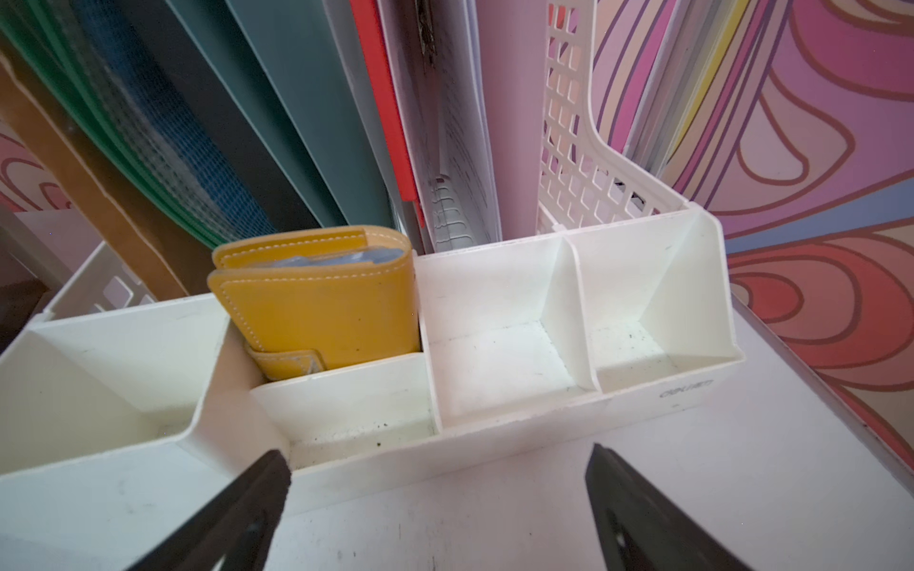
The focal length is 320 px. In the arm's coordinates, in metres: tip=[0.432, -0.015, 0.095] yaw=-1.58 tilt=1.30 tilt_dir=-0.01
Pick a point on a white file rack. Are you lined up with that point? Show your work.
White file rack: pixel (494, 436)
Spot straight below the gripper: (445, 545)
Offset right in the image ≈ 0.025 m
Offset up in the image ≈ 0.035 m
Image right, in the arm's axes = (cos(yaw), sin(yaw)) = (cos(-1.58), sin(-1.58)) = (-0.009, -1.000)
Image up, in the arm's axes = (-sin(yaw), cos(yaw)) = (1.000, -0.009)
Move = offset right × image right + offset up × image up = 0.025 × (-0.009, -1.000) + 0.035 × (1.000, -0.009) = (0.035, -0.025) m
New position = tip + move = (0.432, -0.015) + (0.035, -0.025) = (0.467, -0.040) m
Length of the move = √(0.035² + (-0.025)²) = 0.043 m
Lined up (within 0.02 m)? 0.043 ≥ 0.02, so no
